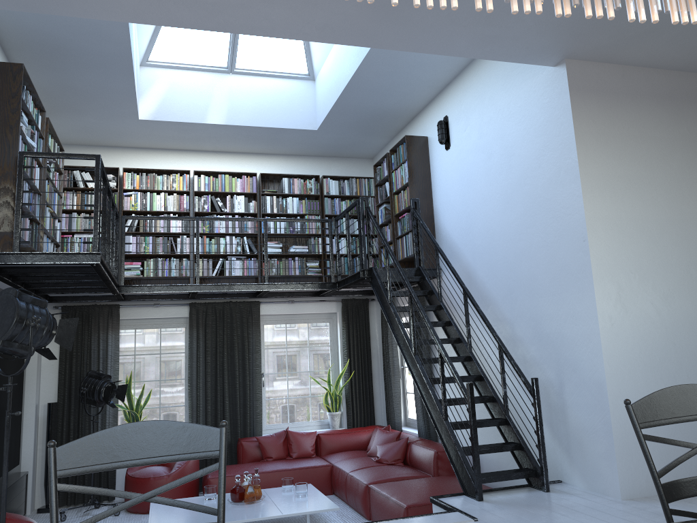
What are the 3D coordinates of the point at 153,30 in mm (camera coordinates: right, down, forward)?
(-2291, -2423, 7087)

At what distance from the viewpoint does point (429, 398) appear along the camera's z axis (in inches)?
204

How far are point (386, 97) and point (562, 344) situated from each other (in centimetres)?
358

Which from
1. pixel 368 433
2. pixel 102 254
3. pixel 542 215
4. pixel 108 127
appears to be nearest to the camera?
pixel 542 215

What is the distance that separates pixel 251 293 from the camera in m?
8.28

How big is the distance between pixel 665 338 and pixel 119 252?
6.41 m

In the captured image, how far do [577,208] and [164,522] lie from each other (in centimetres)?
440

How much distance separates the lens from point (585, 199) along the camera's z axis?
4.59 m

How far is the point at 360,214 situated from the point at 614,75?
2.98 m

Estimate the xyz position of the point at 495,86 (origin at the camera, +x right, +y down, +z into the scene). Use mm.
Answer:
(1416, -1459, 5823)

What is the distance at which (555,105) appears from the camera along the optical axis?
4.91m

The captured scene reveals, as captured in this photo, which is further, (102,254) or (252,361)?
(252,361)

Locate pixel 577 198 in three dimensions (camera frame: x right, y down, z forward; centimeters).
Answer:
(176, -30, 465)

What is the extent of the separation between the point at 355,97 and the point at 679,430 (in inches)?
182

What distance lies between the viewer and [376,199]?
8248 mm

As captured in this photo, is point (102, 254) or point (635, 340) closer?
point (635, 340)

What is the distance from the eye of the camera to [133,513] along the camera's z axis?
6672 millimetres

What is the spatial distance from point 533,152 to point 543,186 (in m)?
0.34

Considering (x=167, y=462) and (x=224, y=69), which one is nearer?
(x=167, y=462)

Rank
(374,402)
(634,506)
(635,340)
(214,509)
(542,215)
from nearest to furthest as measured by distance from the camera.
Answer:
(214,509)
(634,506)
(635,340)
(542,215)
(374,402)

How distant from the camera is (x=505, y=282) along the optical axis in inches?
221

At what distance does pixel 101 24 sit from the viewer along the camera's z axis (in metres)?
5.24

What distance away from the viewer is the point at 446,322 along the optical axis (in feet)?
19.9
